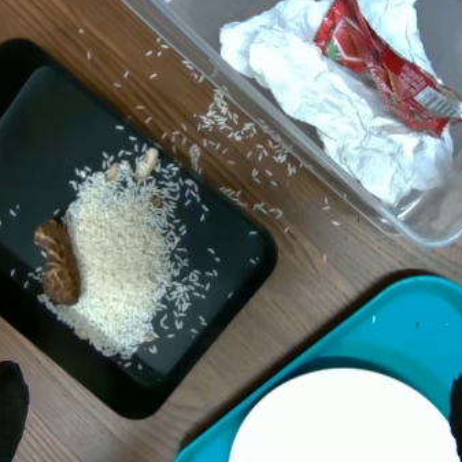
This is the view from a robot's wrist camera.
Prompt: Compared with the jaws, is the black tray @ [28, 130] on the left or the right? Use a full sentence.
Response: For alignment with the black tray @ [28, 130], the direction of travel is left.

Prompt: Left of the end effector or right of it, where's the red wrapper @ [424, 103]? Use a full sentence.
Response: With respect to the fingers, the red wrapper @ [424, 103] is located on the right.

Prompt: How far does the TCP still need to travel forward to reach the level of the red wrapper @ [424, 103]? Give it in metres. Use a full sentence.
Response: Along the tool axis, the red wrapper @ [424, 103] sits beyond the tool tip by 0.237 m.

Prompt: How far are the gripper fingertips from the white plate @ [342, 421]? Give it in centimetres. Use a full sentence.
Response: The white plate @ [342, 421] lies roughly 30.4 cm from the fingertips.

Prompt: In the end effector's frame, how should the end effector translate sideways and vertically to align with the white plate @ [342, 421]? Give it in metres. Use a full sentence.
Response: To center the white plate @ [342, 421] on the tool axis, the gripper moves 0.081 m right and 0.226 m down.

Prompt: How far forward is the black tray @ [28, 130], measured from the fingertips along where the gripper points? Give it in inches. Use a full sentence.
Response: Along the tool axis, the black tray @ [28, 130] sits beyond the tool tip by 11.9 in.

